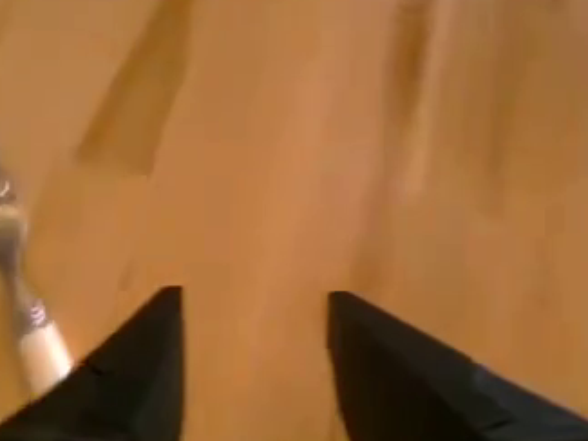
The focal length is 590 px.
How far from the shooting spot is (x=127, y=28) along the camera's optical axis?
0.768 feet

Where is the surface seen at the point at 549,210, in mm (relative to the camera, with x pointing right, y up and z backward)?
(91, 4, -226)

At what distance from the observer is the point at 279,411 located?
195mm

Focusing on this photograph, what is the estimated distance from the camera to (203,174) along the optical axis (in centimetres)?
21.8

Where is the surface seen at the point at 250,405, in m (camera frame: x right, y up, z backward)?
(-0.015, -0.061, -0.195)

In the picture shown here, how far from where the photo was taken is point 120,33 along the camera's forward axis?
0.765 feet

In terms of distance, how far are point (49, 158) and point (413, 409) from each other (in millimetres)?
183

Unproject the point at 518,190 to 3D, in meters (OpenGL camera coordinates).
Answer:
(0.081, 0.011, -0.228)

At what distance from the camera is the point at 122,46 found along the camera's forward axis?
0.759ft

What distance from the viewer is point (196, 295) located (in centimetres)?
20.4

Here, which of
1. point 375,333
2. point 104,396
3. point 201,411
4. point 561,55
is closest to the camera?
point 104,396

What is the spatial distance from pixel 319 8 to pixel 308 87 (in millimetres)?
38

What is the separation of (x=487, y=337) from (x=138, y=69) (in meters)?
0.162

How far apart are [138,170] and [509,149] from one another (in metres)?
0.139

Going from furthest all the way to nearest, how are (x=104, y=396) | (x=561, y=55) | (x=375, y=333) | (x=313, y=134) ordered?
(x=561, y=55) > (x=313, y=134) > (x=375, y=333) > (x=104, y=396)

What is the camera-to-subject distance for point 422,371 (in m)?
0.076

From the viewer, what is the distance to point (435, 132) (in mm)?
232

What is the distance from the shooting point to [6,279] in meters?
0.198

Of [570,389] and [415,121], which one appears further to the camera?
[415,121]

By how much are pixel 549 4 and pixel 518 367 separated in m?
0.148

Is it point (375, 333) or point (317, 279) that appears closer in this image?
point (375, 333)

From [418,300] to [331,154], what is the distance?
6.1 centimetres

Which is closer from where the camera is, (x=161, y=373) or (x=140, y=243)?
(x=161, y=373)
